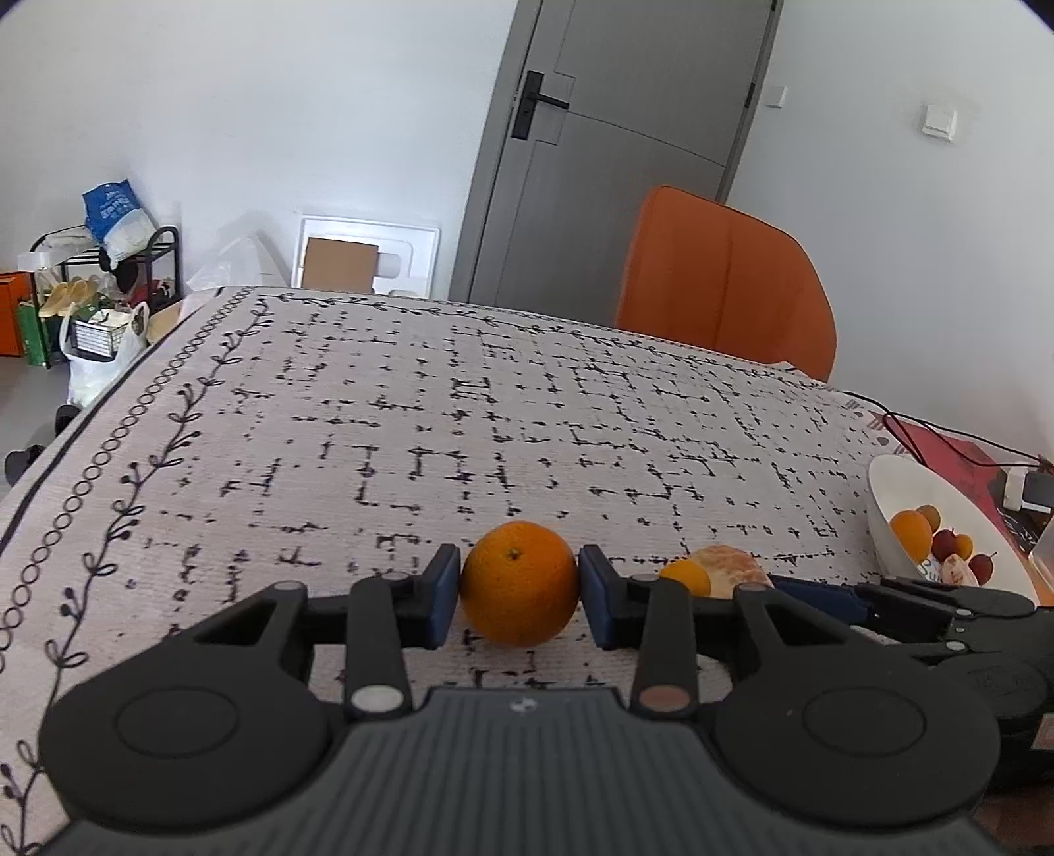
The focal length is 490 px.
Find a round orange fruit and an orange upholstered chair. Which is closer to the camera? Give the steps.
Round orange fruit: pixel (519, 583), depth ≈ 13.0 cm
Orange upholstered chair: pixel (724, 276), depth ≈ 73.0 cm
Comparison: 13.0 < 73.0
Answer: round orange fruit
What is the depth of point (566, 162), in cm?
139.4
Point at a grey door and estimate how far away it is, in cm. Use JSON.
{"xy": [625, 132], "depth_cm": 134.9}
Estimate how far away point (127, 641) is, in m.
0.117
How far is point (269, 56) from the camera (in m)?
1.016
